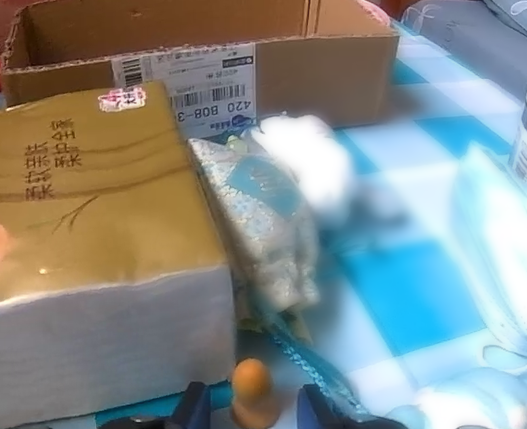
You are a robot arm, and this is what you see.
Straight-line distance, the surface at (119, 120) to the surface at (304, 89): 0.129 m.
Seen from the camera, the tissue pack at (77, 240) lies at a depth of 0.140 m.
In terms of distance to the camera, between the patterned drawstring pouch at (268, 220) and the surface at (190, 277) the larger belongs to the patterned drawstring pouch at (268, 220).
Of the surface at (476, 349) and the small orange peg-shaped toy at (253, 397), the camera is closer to the small orange peg-shaped toy at (253, 397).
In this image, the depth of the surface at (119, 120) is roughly 0.197 m.
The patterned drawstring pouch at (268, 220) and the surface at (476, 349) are 0.098 m apart.
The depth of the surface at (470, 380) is 0.127 m.
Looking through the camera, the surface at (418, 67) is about 0.422 m away.
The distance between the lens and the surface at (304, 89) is 0.291 m.
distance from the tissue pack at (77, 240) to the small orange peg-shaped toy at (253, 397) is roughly 0.071 m
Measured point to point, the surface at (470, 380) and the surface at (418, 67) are 0.352 m apart.
